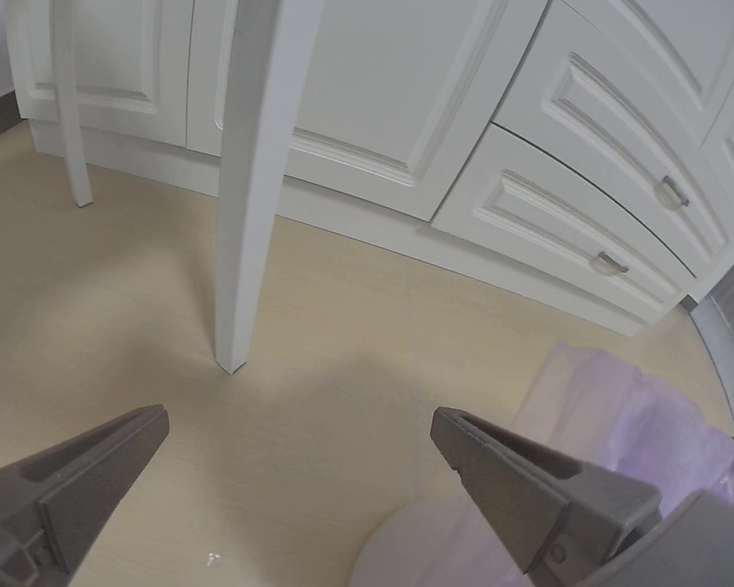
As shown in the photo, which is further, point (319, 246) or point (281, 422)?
point (319, 246)

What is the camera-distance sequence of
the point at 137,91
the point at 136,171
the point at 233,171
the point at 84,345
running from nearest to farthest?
the point at 233,171 < the point at 84,345 < the point at 137,91 < the point at 136,171

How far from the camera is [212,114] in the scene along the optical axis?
0.321 meters

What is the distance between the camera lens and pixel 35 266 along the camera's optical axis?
0.224m

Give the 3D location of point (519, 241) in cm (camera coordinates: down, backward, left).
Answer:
(-8.4, -48.9, -26.7)

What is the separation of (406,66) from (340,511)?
485 millimetres

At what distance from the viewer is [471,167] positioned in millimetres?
394

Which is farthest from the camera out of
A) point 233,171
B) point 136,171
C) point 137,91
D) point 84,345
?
point 136,171

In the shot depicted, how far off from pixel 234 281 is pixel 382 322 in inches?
10.64

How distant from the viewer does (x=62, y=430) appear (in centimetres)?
16.5

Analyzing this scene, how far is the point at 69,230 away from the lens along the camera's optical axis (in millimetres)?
276

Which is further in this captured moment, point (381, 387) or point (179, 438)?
point (381, 387)

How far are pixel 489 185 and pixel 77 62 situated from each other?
663 mm

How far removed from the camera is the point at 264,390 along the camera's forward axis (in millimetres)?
291

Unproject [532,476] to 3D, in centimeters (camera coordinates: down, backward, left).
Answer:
(4.1, -5.8, -3.9)

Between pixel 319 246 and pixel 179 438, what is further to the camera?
pixel 319 246

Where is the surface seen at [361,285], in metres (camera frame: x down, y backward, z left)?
(-0.013, -0.447, 0.007)

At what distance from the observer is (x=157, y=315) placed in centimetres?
28.0

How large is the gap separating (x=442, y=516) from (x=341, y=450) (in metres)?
0.137

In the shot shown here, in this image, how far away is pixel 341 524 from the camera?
24.0cm

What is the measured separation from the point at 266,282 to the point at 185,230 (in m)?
0.152

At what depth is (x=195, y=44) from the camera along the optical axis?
0.246 meters

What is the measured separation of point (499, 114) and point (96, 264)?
56.6 centimetres
